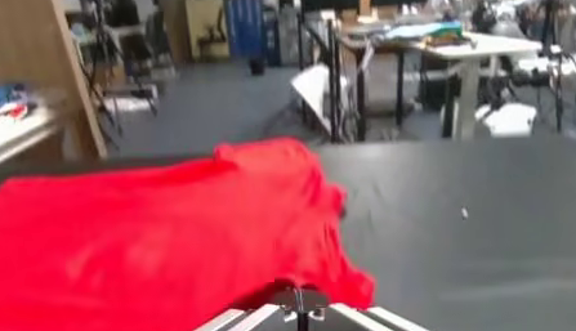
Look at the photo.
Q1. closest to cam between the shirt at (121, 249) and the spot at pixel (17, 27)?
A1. the shirt at (121, 249)

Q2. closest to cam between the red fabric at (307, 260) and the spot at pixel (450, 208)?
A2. the red fabric at (307, 260)

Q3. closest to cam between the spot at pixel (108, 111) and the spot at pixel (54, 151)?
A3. the spot at pixel (54, 151)

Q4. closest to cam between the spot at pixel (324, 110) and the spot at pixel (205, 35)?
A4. the spot at pixel (324, 110)

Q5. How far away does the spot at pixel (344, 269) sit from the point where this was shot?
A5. 0.38m

